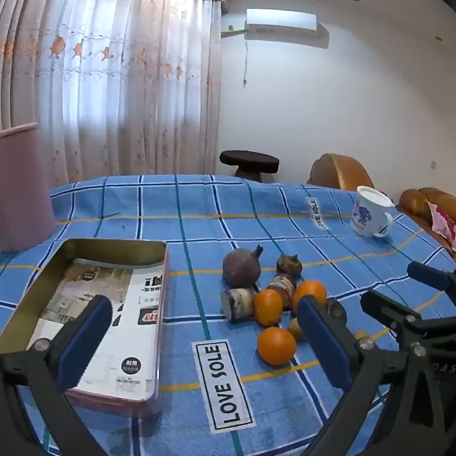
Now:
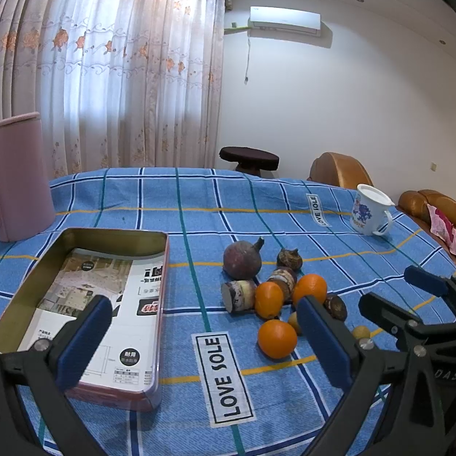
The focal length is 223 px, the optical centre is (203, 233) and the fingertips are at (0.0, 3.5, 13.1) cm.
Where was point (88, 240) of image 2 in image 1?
[89, 250]
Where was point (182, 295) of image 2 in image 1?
[182, 303]
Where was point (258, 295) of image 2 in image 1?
[257, 303]
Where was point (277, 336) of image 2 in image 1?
[276, 343]
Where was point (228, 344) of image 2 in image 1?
[228, 351]
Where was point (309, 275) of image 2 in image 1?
[309, 281]
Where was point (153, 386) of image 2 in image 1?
[153, 393]
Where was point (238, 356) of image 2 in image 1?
[237, 364]
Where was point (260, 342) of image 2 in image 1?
[259, 349]
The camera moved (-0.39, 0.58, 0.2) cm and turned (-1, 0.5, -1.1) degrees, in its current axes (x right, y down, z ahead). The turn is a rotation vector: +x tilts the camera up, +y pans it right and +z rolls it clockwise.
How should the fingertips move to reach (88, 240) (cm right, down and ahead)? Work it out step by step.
In image 1: (89, 250)
Lens distortion: too large to triangulate
Depth by eye ≈ 27.5 cm
Right of the camera ≈ -15.6 cm
Down from the camera ≈ 0.9 cm
Offset = (right, down, depth) − fingertips = (-15.6, 0.9, 27.5) − (0.0, 3.5, 13.1) = (-15.6, -2.6, 14.4) cm
If I closed now, would that point be between the fingertips? no
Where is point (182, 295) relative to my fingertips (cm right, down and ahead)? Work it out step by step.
In image 1: (182, 303)
Lens distortion: small
Corrected for the turn = (182, 303) rotated by (1, -0.5, 1.1) degrees = (179, 298)
Disparity in x = 179 − 182 = -3 px, too small to triangulate
Depth by eye ≈ 24.7 cm
Right of the camera ≈ -2.4 cm
Down from the camera ≈ 7.0 cm
Offset = (right, down, depth) − fingertips = (-2.4, 7.0, 24.7) − (0.0, 3.5, 13.1) = (-2.4, 3.5, 11.6) cm
If I closed now, would that point be between the fingertips? no
